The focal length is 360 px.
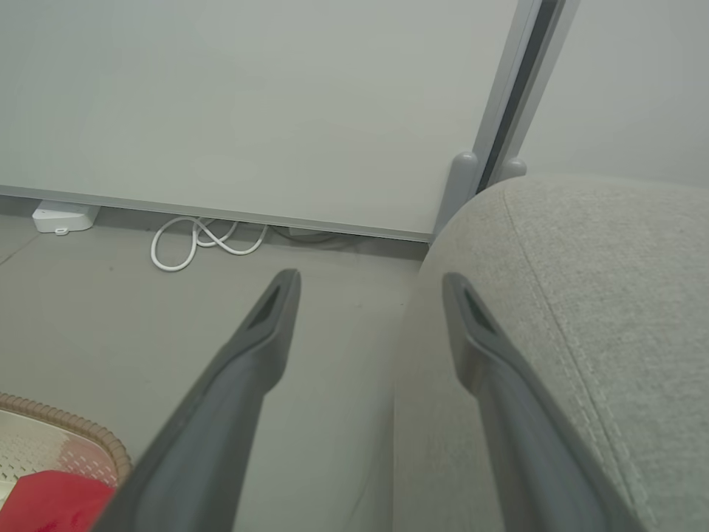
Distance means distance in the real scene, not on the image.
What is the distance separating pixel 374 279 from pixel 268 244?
0.223m

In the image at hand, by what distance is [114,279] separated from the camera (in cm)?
62.1

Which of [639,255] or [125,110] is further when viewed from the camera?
[125,110]

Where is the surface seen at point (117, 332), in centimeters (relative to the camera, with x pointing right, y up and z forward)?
(-34.7, -9.8, 54.3)

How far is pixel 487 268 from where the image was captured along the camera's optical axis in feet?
0.731

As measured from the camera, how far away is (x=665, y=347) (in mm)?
136

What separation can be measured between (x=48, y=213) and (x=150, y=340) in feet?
1.234

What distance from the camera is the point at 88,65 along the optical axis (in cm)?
51.6

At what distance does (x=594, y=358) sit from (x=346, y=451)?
0.370m

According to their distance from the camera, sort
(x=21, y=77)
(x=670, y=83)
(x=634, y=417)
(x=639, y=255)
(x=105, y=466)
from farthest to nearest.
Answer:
(x=21, y=77), (x=670, y=83), (x=105, y=466), (x=639, y=255), (x=634, y=417)

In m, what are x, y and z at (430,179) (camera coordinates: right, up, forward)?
(0.126, 0.145, 0.598)

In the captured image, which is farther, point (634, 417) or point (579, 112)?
point (579, 112)

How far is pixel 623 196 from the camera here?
0.774 feet

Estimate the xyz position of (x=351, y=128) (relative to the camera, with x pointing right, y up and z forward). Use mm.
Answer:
(-5, 210, 551)

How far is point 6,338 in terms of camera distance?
20.33 inches

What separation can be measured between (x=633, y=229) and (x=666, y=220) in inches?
1.15

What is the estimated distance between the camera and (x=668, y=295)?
6.13 inches

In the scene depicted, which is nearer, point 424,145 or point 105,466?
point 105,466

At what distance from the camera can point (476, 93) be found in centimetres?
50.7

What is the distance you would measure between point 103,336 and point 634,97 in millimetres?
845

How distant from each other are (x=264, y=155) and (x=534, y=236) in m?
0.479

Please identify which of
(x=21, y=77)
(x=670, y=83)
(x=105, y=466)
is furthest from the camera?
(x=21, y=77)

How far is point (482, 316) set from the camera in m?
0.088
